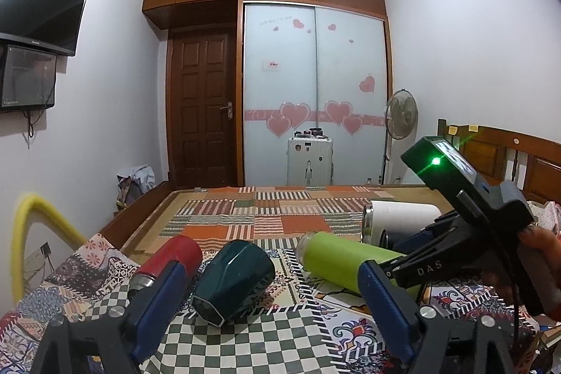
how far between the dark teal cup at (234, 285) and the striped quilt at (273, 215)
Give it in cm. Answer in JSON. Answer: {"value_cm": 80.7}
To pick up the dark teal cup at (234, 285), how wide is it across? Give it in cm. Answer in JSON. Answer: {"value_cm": 6.5}
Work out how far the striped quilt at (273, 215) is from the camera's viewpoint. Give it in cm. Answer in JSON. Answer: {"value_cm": 102.9}
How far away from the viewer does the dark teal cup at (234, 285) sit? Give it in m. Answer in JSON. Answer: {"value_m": 0.223}
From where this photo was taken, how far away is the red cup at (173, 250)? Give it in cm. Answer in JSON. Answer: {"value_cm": 27.9}
